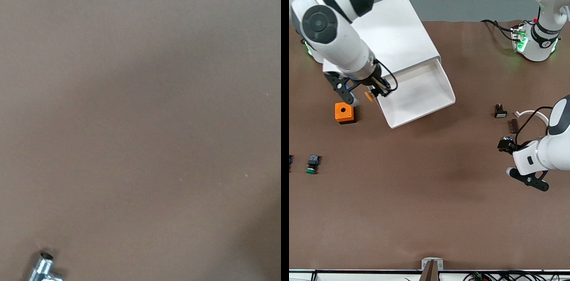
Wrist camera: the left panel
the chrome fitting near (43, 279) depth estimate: 37 cm
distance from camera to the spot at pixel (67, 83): 35 cm
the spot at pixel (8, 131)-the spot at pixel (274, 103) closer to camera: the spot at pixel (8, 131)
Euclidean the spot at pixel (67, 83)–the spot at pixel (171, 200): 18 cm
